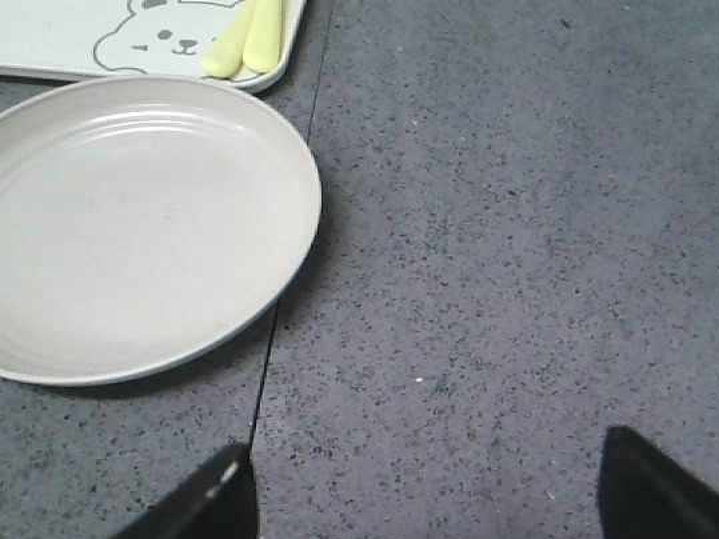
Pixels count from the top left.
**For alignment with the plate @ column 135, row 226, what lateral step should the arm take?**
Left by 157mm

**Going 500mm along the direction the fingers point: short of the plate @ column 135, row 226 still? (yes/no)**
No

